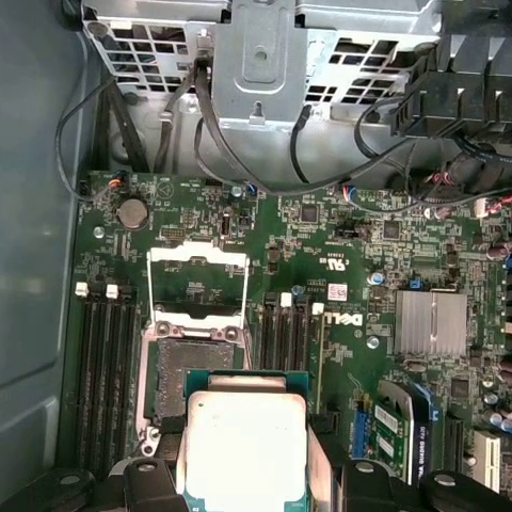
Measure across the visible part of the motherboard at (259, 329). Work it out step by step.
True size ≈ 30.0 cm
Opposite edges: (69, 322), (503, 339)
Size in the image = √((503 − 69)² + (339 − 322)²) = 434 px
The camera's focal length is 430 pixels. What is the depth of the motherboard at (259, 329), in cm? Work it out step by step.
Distance from the camera = focal length × true size / size in the image = 430 × 30.0 / 434 = 29.7 cm
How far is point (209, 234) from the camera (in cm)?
29.7
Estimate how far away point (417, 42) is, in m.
0.23
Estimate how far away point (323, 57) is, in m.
0.25
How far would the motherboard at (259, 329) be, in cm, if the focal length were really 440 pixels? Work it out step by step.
Distance from the camera = focal length × true size / size in the image = 440 × 30.0 / 434 = 30.4 cm
